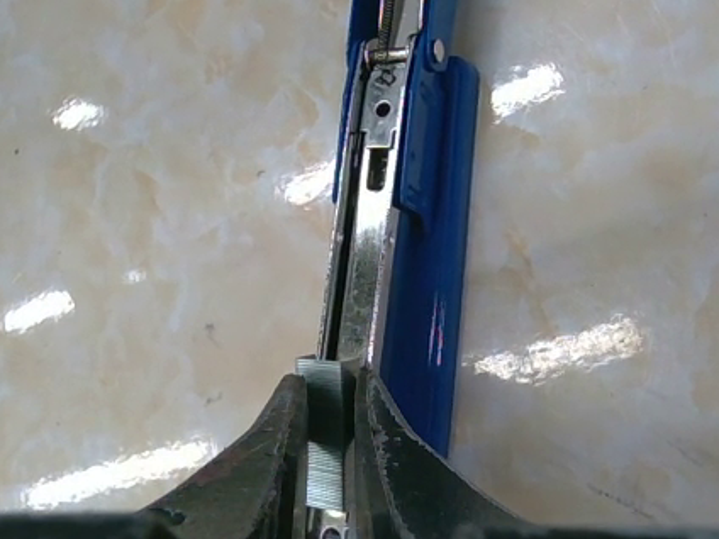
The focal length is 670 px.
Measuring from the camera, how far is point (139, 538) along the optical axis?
0.032 metres

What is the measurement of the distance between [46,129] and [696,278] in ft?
0.809

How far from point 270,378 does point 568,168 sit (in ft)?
0.352

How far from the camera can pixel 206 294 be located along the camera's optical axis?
0.223 metres

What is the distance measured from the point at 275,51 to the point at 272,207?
0.053m

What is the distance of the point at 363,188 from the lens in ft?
0.552

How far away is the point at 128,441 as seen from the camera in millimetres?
230

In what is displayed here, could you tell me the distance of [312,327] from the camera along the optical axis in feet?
0.665

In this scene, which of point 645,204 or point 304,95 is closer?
point 645,204

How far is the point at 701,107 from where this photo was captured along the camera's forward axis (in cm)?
16.2

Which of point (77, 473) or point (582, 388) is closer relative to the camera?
point (582, 388)

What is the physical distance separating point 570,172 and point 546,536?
15.3 centimetres

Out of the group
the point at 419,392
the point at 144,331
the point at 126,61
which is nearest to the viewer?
the point at 419,392

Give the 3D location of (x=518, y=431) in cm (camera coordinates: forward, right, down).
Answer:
(17.0, 4.1, 4.2)

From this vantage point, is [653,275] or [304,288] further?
[304,288]

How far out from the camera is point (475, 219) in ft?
0.604

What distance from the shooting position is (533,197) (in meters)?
0.177

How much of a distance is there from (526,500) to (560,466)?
0.041 ft

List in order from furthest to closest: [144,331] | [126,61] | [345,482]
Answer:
[126,61] → [144,331] → [345,482]

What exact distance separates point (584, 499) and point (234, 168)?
0.485 feet

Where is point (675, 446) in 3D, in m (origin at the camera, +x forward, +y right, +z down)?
(0.153, 0.074, 0.041)

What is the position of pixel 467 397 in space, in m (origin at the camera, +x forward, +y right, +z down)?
(0.178, 0.029, 0.034)

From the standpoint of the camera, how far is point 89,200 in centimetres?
25.6
